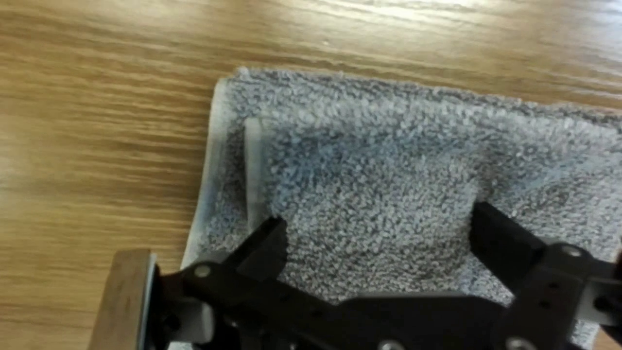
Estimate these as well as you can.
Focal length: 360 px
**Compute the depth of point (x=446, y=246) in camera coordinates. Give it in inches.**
6.1 inches

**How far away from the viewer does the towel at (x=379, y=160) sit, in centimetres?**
13.9 centimetres

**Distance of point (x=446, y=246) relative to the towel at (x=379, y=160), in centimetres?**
5.2 centimetres

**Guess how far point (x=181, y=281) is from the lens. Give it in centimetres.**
10.3 centimetres

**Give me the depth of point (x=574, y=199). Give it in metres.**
0.154 metres

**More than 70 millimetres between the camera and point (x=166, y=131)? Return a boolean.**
true

